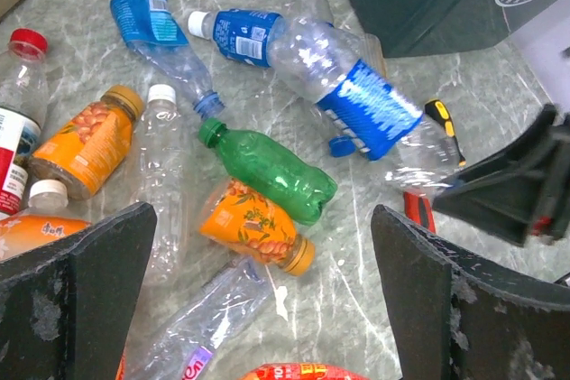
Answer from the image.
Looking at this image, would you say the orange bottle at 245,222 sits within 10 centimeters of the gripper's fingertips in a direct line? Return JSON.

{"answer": false}

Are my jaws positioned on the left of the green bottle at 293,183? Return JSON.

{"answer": true}

